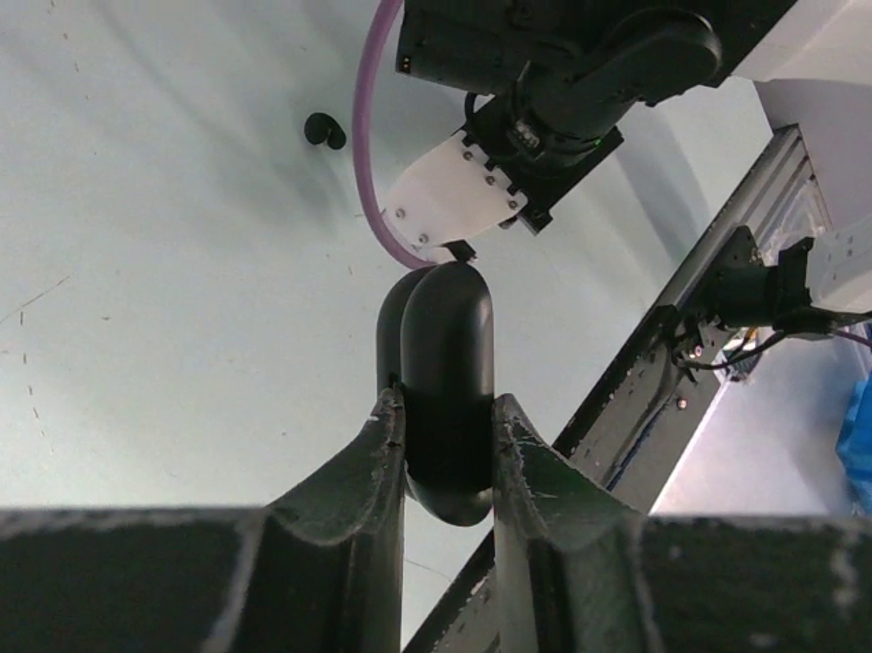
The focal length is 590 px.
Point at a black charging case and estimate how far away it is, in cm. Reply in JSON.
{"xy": [447, 344], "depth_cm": 13.7}
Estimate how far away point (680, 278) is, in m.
0.610
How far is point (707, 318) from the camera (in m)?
0.607
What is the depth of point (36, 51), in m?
0.288
